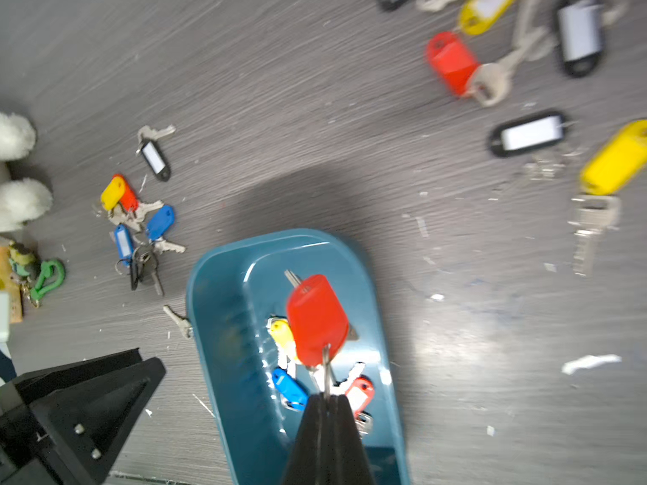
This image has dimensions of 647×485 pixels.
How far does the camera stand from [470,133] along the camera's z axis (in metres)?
0.209

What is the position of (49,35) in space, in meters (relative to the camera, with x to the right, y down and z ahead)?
(-0.346, -0.245, 0.382)

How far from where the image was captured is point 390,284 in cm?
25.0

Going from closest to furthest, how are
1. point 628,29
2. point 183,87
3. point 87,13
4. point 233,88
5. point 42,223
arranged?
1. point 628,29
2. point 233,88
3. point 183,87
4. point 87,13
5. point 42,223

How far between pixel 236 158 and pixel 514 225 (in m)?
0.257

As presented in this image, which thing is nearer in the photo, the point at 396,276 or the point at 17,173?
the point at 396,276

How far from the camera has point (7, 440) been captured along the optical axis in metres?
0.186

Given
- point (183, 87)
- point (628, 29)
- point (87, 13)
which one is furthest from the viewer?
point (87, 13)

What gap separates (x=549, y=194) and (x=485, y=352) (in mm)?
123

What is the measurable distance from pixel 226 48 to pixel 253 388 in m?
0.313

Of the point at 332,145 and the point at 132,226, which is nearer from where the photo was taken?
the point at 332,145

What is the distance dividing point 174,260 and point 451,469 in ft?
1.180

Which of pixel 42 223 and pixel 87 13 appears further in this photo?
pixel 42 223

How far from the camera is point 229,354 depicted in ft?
0.895

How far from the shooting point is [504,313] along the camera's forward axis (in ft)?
0.712

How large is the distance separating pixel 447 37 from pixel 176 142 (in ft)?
0.926

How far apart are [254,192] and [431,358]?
22.2 cm

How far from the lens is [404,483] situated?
0.650 feet

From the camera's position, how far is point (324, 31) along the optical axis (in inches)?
9.47

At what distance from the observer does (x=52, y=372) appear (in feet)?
0.776

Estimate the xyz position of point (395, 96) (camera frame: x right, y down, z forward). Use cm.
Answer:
(5.8, -10.8, 22.6)

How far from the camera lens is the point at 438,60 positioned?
204 mm

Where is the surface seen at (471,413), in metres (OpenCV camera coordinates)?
(0.128, 0.138, 0.239)
